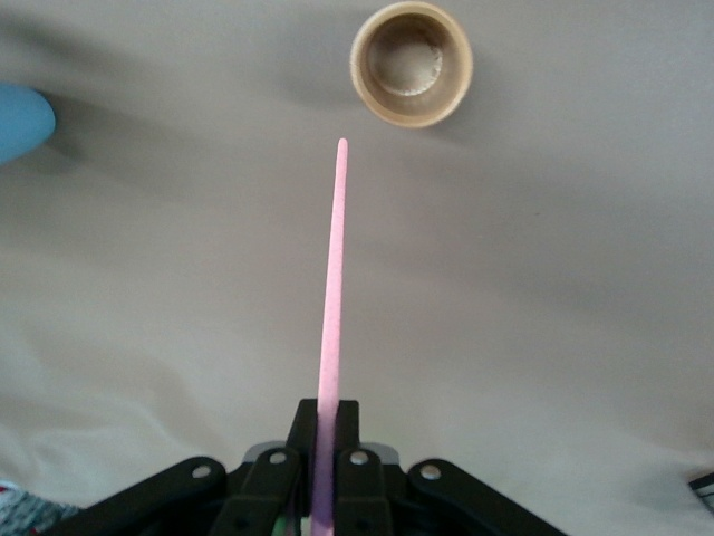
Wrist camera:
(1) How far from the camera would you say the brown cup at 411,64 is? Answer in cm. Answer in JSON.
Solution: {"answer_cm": 40.3}
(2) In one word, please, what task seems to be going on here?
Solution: Manipulation
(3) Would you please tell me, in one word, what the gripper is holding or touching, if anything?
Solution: Stick
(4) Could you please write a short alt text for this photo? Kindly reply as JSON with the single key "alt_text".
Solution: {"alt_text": "A view over a pale grey surface, with a long thin pink item in front of a black gripper, a round tan cup-like container and a rounded blue object at the left edge."}
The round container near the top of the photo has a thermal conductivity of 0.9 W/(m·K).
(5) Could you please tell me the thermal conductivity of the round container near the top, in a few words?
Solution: 0.9 W/(m·K)
